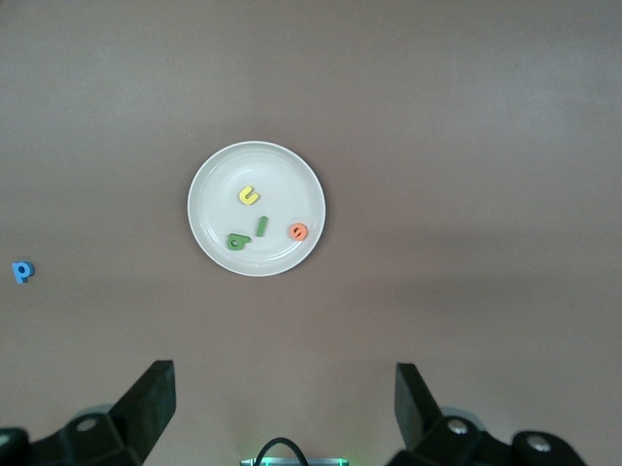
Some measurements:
side-to-side offset of the beige plate located at (214, 184) from fingertips
Report lengths in centimeters. Round it. Answer in JSON. Count right as positive.
Answer:
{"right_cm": -13}
What vertical offset, in the gripper frame, lies between the beige plate located at (214, 184) and the gripper's approach axis in centimeters? Round it. Answer in JSON. Count up as positive.
Answer:
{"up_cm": 9}
How far forward must the end effector still travel before its fingertips draw level with the beige plate located at (214, 184) in centimeters? Round it. Answer in JSON.
Answer:
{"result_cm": 40}
